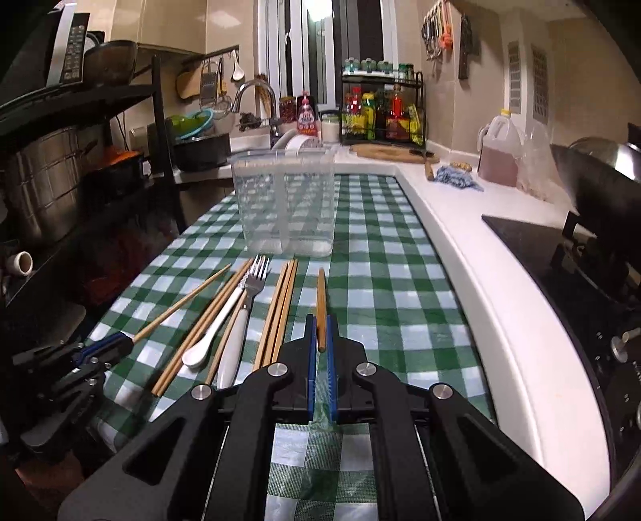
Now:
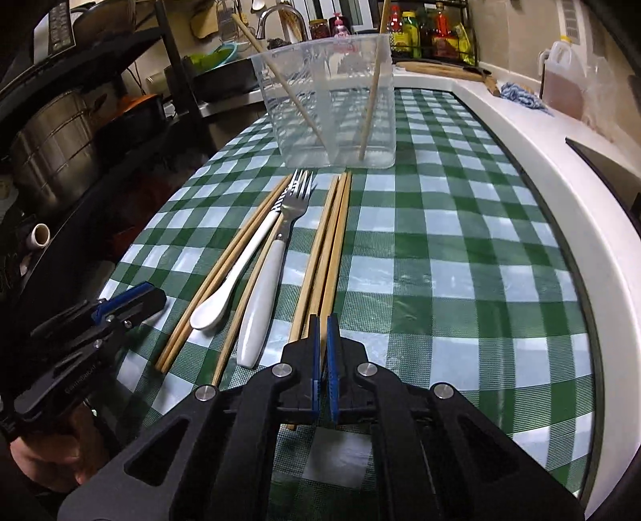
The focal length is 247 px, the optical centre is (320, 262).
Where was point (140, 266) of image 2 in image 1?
[130, 317]
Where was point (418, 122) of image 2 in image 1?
[357, 211]
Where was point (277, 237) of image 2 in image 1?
[242, 307]
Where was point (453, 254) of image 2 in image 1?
[365, 320]
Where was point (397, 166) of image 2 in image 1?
[333, 255]
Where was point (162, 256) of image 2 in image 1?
[150, 312]
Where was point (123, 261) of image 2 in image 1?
[112, 310]
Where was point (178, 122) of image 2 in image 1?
[154, 184]
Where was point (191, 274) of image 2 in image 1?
[177, 328]
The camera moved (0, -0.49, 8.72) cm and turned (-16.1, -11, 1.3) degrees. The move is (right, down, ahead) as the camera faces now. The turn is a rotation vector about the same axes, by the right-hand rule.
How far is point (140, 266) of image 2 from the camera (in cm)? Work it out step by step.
Same point in image 1: (130, 317)
Lens distortion: too large to triangulate
Depth ≈ 22.3 cm
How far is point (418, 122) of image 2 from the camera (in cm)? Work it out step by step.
Same point in image 1: (357, 211)
Lens distortion: too large to triangulate
Depth ≈ 34.4 cm
